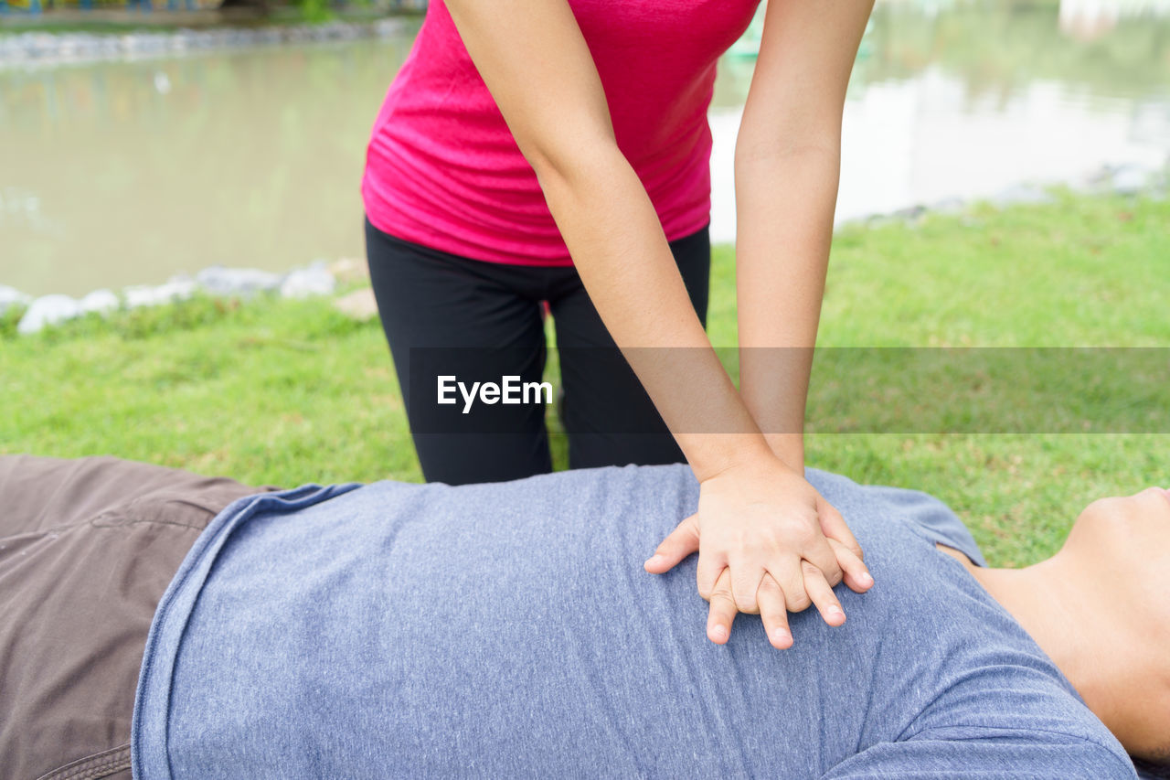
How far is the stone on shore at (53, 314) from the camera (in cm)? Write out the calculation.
Edges: (17, 327), (79, 303)
Physical size ≈ 25.2 cm
Size in the image = √((79 - 17)² + (327 - 303)²) = 66 px
Focal length ≈ 850 px
Distance from the camera = focal length × physical size / size in the image = 850 × 25.2 / 66 = 324.5 cm
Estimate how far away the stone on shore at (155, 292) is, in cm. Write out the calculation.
Edges: (124, 300), (197, 285)
Physical size ≈ 30.6 cm
Size in the image = √((197 - 124)² + (300 - 285)²) = 75 px
Distance from the camera = focal length × physical size / size in the image = 850 × 30.6 / 75 = 346.8 cm
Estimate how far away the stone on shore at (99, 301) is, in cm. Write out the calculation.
Edges: (79, 305), (120, 300)
Physical size ≈ 16.3 cm
Size in the image = √((120 - 79)² + (305 - 300)²) = 41 px
Distance from the camera = focal length × physical size / size in the image = 850 × 16.3 / 41 = 337.9 cm
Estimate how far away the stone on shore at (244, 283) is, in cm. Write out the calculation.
Edges: (195, 278), (281, 283)
Physical size ≈ 39.2 cm
Size in the image = √((281 - 195)² + (283 - 278)²) = 86 px
Distance from the camera = focal length × physical size / size in the image = 850 × 39.2 / 86 = 387.4 cm
